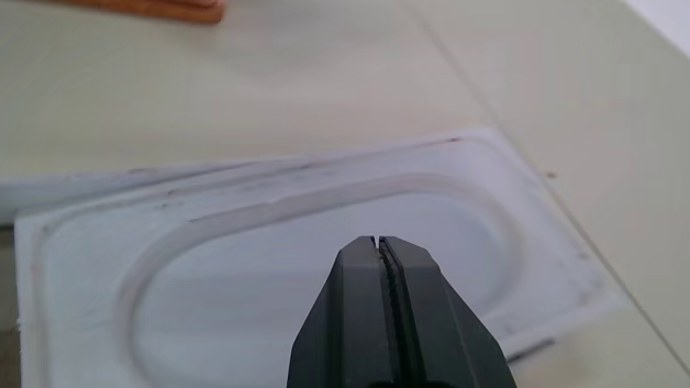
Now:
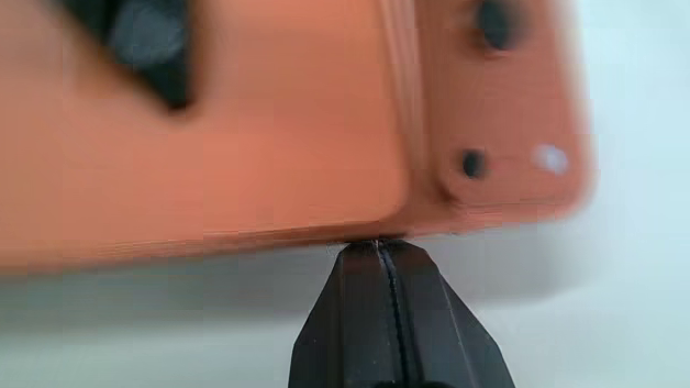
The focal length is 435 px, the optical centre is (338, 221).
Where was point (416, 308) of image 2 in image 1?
on the gripper
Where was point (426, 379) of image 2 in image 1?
on the gripper
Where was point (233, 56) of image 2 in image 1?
out of view
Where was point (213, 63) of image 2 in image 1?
out of view
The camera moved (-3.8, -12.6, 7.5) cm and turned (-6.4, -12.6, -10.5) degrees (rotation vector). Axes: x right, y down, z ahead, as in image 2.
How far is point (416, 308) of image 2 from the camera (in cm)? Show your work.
Same point in image 1: it moves with the camera, so can't triangulate
Depth ≈ 6.7 cm
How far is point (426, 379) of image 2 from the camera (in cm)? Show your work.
Same point in image 1: it moves with the camera, so can't triangulate
Depth ≈ 5.8 cm
